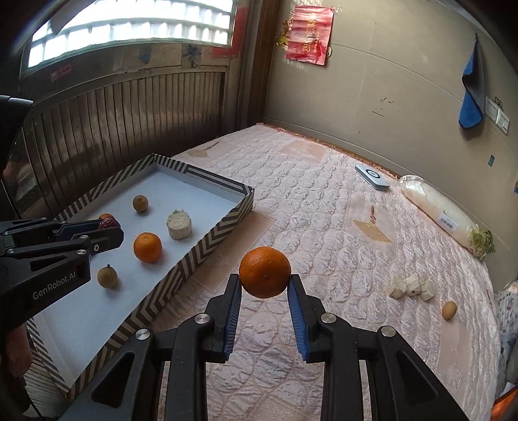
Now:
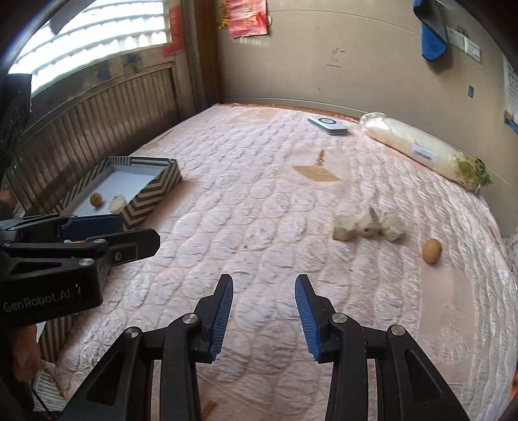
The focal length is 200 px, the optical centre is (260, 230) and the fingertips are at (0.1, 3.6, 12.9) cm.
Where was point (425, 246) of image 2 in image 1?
[445, 306]
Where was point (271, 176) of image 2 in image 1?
[338, 228]
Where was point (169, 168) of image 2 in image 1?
[248, 197]
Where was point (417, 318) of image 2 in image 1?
[436, 358]
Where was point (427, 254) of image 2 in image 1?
[446, 313]
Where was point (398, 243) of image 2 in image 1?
[428, 302]
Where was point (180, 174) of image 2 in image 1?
[252, 204]
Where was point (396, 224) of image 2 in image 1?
[430, 288]
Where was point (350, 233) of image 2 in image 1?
[403, 294]
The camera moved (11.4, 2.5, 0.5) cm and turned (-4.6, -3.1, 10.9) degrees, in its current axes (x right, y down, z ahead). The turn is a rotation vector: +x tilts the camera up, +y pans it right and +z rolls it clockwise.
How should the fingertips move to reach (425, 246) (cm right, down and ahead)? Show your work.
Match in image 1: (445, 306)
Lens distortion: too large to triangulate
Depth by eye ≈ 16.6 cm
Right of the camera ≈ 18.5 cm
Down from the camera ≈ 1.8 cm
From the fingertips = (right, down, depth) - fingertips = (18.5, 1.8, 16.6) - (0.1, 3.6, 12.9) = (18.4, -1.8, 3.7) cm
Between the fingers? no
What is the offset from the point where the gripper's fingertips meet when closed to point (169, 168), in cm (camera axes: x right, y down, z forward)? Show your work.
Match in image 1: (248, 197)
Lens distortion: too large to triangulate
Depth by eye ≈ 24.7 cm
Right of the camera ≈ -12.5 cm
Down from the camera ≈ -8.6 cm
From the fingertips = (right, down, depth) - fingertips = (-12.5, -8.6, 24.7) - (0.1, 3.6, 12.9) = (-12.6, -12.2, 11.8) cm
Between the fingers? no
